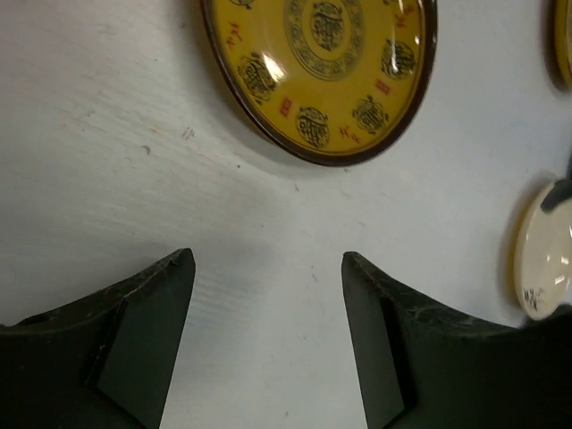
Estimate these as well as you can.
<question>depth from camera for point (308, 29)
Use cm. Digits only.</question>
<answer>17.9</answer>
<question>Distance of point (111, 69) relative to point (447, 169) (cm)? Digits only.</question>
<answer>24.5</answer>
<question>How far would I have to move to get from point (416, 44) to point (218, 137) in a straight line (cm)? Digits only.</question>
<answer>13.9</answer>
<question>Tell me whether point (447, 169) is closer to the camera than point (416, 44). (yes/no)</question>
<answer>no</answer>
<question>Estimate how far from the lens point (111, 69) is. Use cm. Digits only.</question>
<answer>13.7</answer>
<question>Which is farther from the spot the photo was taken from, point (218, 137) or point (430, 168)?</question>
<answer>point (430, 168)</answer>
